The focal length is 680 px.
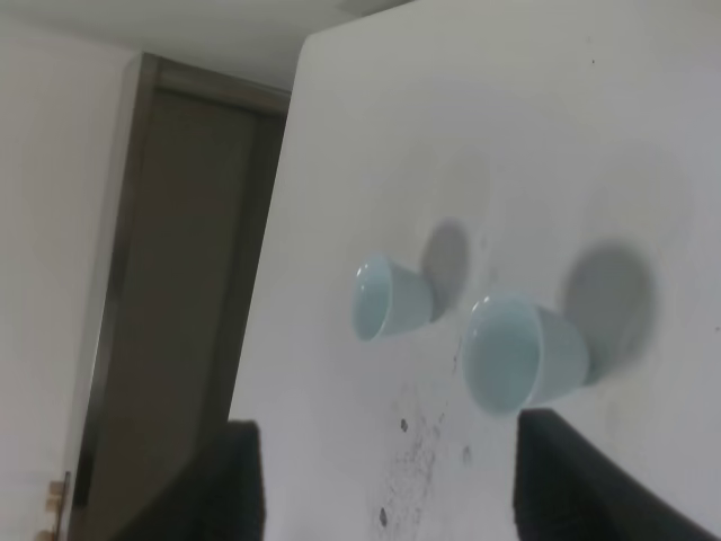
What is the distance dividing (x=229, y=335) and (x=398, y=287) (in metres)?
0.69

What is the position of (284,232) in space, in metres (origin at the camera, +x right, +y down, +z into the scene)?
(-0.081, -0.046, 0.731)

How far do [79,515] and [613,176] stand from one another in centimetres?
98.0

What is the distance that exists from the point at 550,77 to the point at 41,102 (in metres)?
0.74

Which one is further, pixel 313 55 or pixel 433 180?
pixel 313 55

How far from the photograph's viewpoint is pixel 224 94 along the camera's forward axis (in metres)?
0.94

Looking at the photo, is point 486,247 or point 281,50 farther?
point 281,50

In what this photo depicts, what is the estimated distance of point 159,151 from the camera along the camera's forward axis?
3.029 feet

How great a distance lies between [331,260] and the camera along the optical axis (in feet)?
1.93

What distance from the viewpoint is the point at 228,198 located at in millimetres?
982

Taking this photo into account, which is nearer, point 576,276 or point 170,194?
point 576,276

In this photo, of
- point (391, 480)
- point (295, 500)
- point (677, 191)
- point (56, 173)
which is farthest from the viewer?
point (56, 173)

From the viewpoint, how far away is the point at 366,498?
465mm

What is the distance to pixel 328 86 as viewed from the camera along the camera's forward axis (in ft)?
2.18

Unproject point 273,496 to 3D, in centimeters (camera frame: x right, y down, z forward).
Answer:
(-8.2, 20.8, 64.2)

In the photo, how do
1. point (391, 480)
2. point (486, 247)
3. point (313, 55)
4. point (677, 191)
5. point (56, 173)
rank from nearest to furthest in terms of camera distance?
point (677, 191) → point (486, 247) → point (391, 480) → point (313, 55) → point (56, 173)

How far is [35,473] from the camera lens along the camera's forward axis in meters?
0.99

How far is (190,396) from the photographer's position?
1.04m

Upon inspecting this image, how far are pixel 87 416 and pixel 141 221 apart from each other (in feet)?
0.96

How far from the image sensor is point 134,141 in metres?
0.91

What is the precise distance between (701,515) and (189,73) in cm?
83.9

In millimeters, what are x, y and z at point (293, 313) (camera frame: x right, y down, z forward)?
(-65, 38, 662)

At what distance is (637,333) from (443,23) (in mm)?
276
